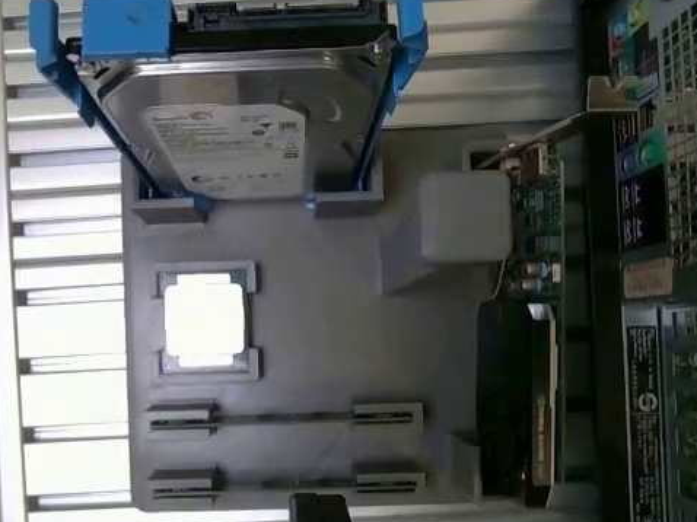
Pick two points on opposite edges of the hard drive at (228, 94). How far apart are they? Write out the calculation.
True size ~ 11.0 cm
Endpoints: (75, 100), (402, 88)
Apparent size = sqrt((402 - 75)**2 + (100 - 88)**2) = 327 px
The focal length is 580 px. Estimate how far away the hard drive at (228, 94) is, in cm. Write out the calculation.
Distance from the camera = focal length * true size / apparent size = 580 * 11.0 / 327 = 19.5 cm
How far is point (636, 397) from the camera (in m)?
0.303
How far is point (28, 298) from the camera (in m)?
0.336
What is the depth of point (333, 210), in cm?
30.2
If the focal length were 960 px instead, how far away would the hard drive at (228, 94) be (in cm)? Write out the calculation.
Distance from the camera = focal length * true size / apparent size = 960 * 11.0 / 327 = 32.3 cm
